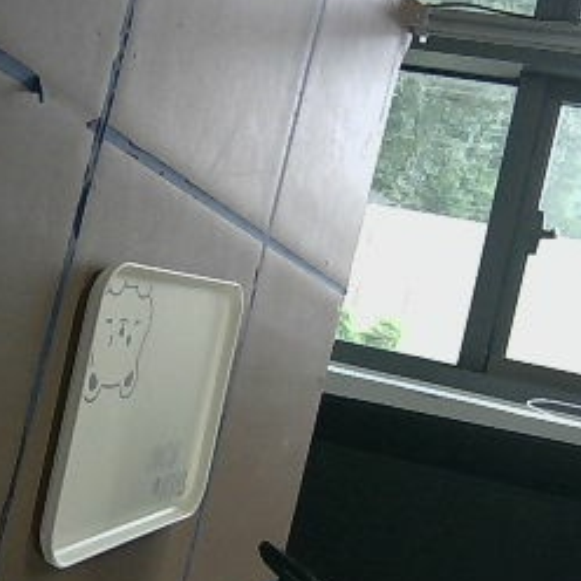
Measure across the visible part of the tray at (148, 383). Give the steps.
Real size ≈ 22.4 cm
Opposite edges: (114, 547), (171, 271)
Size in pixels = √((171 − 114)² + (547 − 271)²) = 282 px
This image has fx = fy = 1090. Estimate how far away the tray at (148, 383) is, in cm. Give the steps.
Distance from the camera = focal length × real size / size in pixels = 1090 × 22.4 / 282 = 86.6 cm
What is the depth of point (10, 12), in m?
0.587
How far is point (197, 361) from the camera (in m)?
0.972
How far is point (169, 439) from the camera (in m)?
0.949
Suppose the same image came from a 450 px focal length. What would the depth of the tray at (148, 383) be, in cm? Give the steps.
Distance from the camera = focal length × real size / size in pixels = 450 × 22.4 / 282 = 35.7 cm
